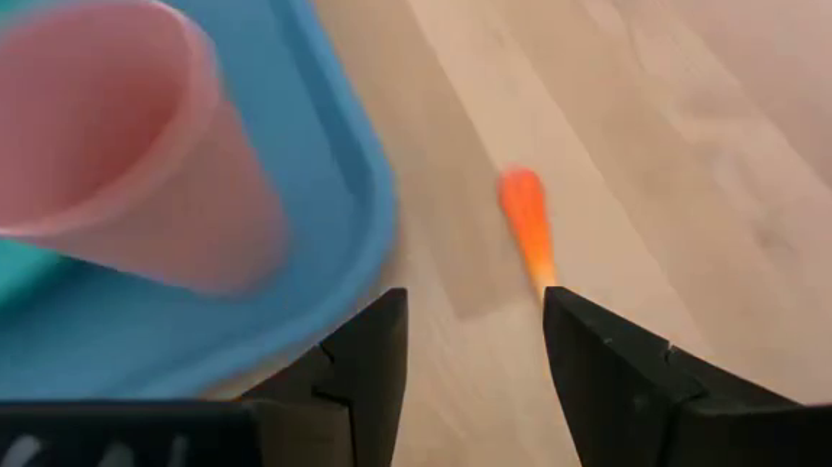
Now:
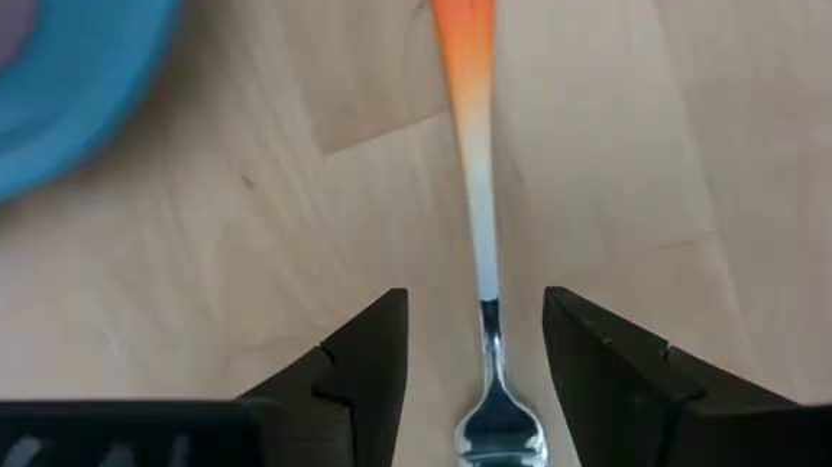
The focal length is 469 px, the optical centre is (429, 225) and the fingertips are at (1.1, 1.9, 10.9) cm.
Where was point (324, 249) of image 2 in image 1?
[464, 386]
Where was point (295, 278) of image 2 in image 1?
[444, 408]
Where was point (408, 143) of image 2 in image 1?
[512, 317]
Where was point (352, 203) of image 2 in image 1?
[481, 354]
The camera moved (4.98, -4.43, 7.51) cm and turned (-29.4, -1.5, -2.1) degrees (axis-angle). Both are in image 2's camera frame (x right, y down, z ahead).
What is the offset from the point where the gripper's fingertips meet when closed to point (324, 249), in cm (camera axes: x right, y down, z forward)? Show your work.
Match in image 1: (464, 386)
Lens distortion: small
Corrected for the turn = (464, 386) rotated by (29.4, 1.5, 2.1) degrees = (474, 140)
Shift in x = 474 - 324 = 150 px
Pixels from centre = 474 - 429 = 45 px
Depth = (focal length * move right - pixels from centre * move ahead) / shift = (469 * 4.98 - 45 * 7.51) / 150 = (2335.62 - 337.95) / 150 = 1997.67 / 150 = 13.3 cm
Right of the camera = (x - centre x) * depth / focal length = (324 - 429) * 13.3 / 469 = -3.0 cm
Down from the camera = (y - centre y) * depth / focal length = (249 - 225) * 13.3 / 469 = 0.7 cm
From the fingertips = (right, down, depth) - fingertips = (-3.0, 0.7, 13.3) - (1.1, 1.9, 10.9) = (-4.1, -1.2, 2.4) cm
Between the fingers? no
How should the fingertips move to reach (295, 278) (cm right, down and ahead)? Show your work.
Match in image 1: (444, 408)
Lens distortion: small
Corrected for the turn = (444, 408) rotated by (29.4, 1.5, 2.1) degrees = (453, 159)
Shift in x = 453 - 295 = 158 px
Pixels from centre = 453 - 429 = 24 px
Depth = (focal length * move right - pixels from centre * move ahead) / shift = (469 * 4.98 - 24 * 7.51) / 158 = (2335.62 - 180.24) / 158 = 2155.38 / 158 = 13.6 cm
Right of the camera = (x - centre x) * depth / focal length = (295 - 429) * 13.6 / 469 = -3.9 cm
Down from the camera = (y - centre y) * depth / focal length = (278 - 225) * 13.6 / 469 = 1.5 cm
From the fingertips = (right, down, depth) - fingertips = (-3.9, 1.5, 13.6) - (1.1, 1.9, 10.9) = (-5.0, -0.4, 2.7) cm
Between the fingers? no
